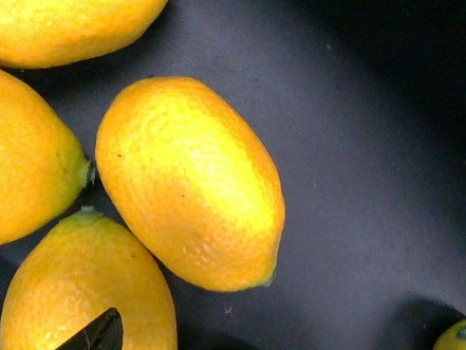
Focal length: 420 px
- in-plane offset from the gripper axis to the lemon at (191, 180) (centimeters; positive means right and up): (-3, 2)
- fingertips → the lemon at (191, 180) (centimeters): 5
